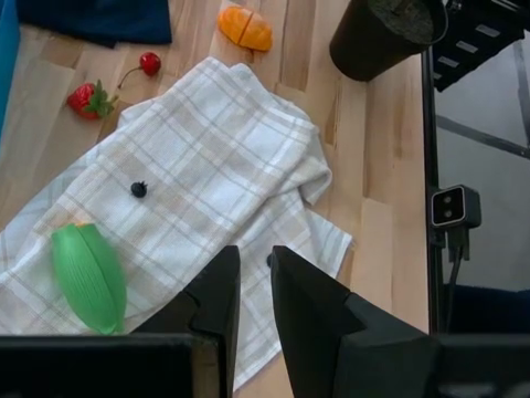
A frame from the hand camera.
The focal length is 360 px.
Q1. How far forward of the tool tip is the strawberry at (86, 100), along the tool axis? I need it in mm. Reply in plain English.
A1. 261 millimeters from the fingertips.

Q2. Which side of the fingers is the cherry at (150, 63) on, and how far over? I need it in mm. Reply in plain English.
A2. Maybe 96 millimeters to the left.

Q3. Tell me how to nudge the arm so it's aiming right at the strawberry at (86, 100). I need it in mm. Reply in plain English.
A3. Needs 148 millimeters to the left and 31 millimeters up to point at the strawberry at (86, 100).

Q4. How far to the left or right of where the gripper is pointing is the dark berry at (140, 189)? I need it in mm. Reply in plain English.
A4. About 91 millimeters to the left, I think.

Q5. From the fingertips, how far forward (along the gripper axis) is the dark berry at (140, 189)? I need it in mm. Reply in plain English.
A5. Around 213 millimeters to go.

